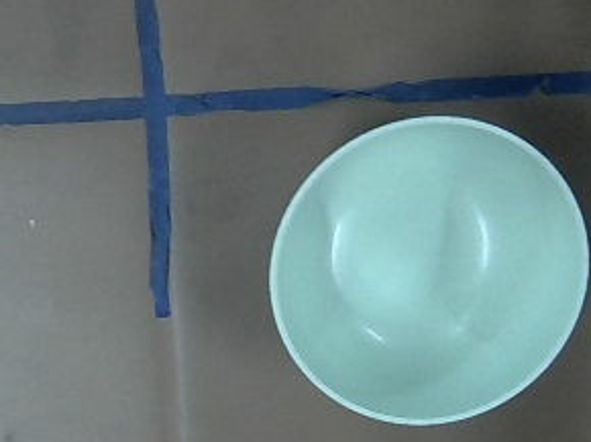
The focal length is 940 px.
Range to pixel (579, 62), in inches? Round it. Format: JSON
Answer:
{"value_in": 18}
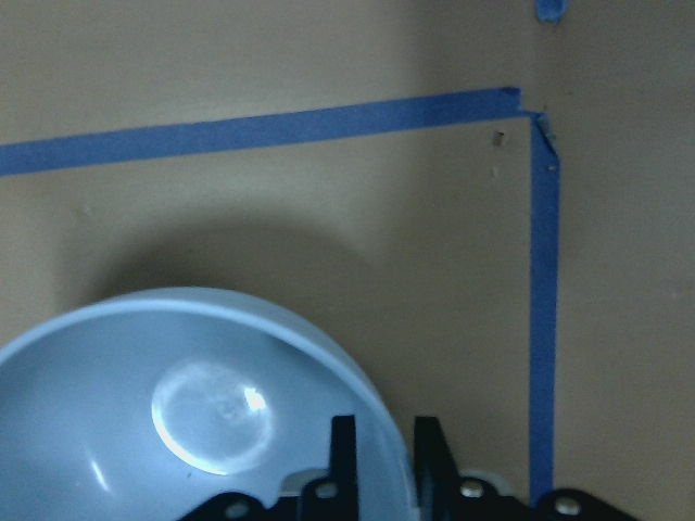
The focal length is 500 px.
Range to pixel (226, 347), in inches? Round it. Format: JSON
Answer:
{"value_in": 7}
